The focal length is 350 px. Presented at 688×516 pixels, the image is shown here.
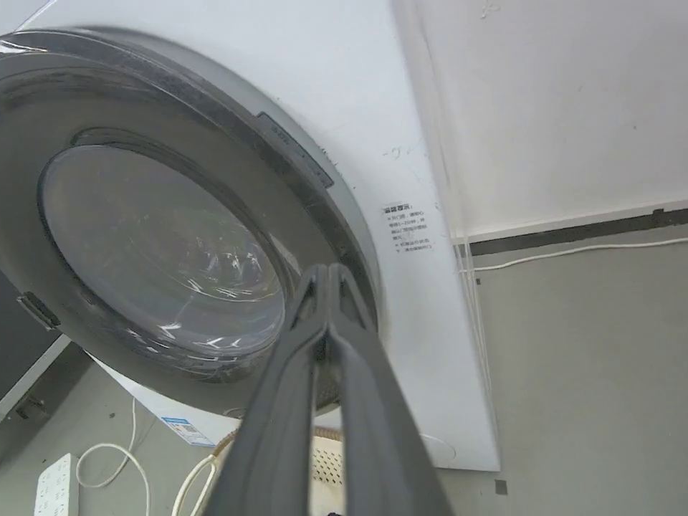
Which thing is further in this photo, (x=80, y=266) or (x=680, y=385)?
(x=680, y=385)

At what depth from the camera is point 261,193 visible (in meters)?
0.25

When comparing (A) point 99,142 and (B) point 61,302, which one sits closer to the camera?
(A) point 99,142

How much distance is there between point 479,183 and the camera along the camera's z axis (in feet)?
2.73

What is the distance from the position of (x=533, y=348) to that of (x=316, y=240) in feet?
2.01

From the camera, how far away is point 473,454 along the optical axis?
502mm

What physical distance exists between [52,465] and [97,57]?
1.08m

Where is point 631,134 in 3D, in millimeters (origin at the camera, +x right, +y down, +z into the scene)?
(566, -244, 709)

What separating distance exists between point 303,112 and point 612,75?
696mm

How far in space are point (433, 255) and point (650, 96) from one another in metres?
0.68

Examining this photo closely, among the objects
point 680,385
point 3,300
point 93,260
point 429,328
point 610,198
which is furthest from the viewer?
point 3,300

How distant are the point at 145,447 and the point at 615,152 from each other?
4.037 feet

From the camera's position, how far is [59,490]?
0.76 metres

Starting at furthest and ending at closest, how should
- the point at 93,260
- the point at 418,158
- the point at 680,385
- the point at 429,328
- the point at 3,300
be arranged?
the point at 3,300, the point at 680,385, the point at 93,260, the point at 429,328, the point at 418,158

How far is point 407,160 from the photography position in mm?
254

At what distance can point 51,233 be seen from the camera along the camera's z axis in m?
0.39

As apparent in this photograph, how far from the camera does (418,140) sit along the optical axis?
0.24m

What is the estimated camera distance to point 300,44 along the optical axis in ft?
0.73

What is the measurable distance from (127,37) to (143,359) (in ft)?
1.35

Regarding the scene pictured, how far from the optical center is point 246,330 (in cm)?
45.9

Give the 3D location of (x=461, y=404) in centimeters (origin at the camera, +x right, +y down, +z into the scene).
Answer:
(13.9, 17.4, 42.8)

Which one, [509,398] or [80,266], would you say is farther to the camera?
[509,398]

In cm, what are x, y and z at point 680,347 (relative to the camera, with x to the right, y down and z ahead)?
(56.3, 15.0, 60.4)
